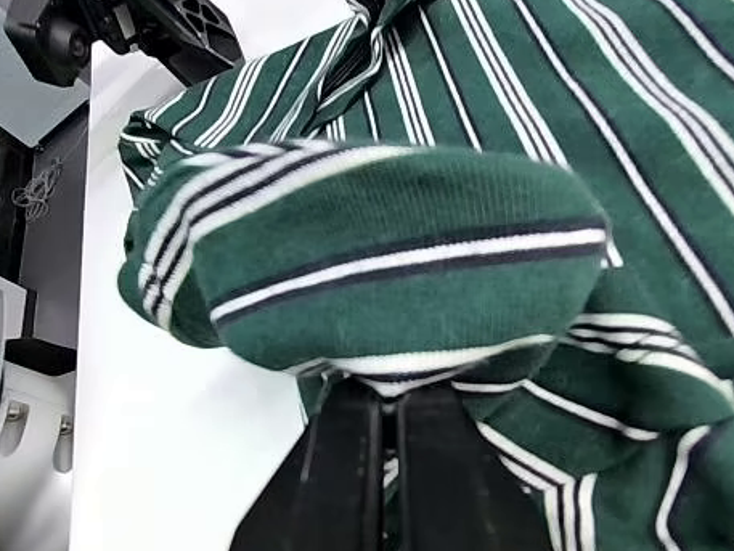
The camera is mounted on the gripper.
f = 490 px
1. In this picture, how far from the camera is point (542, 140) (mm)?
Roughly 169 millimeters from the viewpoint.
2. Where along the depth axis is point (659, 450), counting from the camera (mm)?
97 millimeters from the camera.
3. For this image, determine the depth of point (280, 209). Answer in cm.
Estimated at 8.7 centimeters.
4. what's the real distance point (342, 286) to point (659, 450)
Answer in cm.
approx 7.7 centimeters
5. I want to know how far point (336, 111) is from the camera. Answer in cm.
Somewhere near 24.0 centimeters.
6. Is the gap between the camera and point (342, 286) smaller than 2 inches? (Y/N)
N
